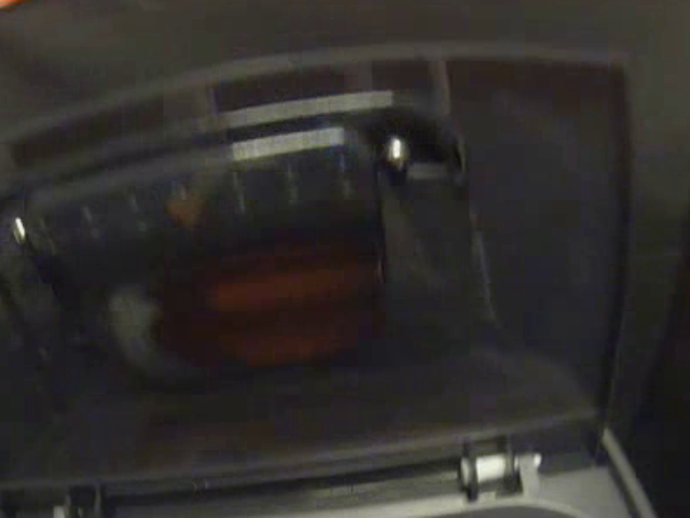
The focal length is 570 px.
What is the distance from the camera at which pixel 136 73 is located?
52.4 centimetres

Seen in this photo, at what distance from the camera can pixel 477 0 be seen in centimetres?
50.2

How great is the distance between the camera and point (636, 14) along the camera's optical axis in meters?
0.504

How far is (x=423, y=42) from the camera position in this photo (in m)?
0.524

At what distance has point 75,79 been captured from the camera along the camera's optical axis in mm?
523

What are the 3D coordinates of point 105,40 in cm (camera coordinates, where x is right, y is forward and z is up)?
(-22.5, 50.3, 26.6)

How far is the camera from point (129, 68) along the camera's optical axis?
1.711ft

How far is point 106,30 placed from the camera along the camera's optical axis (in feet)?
1.632

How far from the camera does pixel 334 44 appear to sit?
52.2cm

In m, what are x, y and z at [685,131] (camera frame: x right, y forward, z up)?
(0.398, 0.567, 0.193)

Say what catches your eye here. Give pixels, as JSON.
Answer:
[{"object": "washing machine lid", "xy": [249, 284]}]
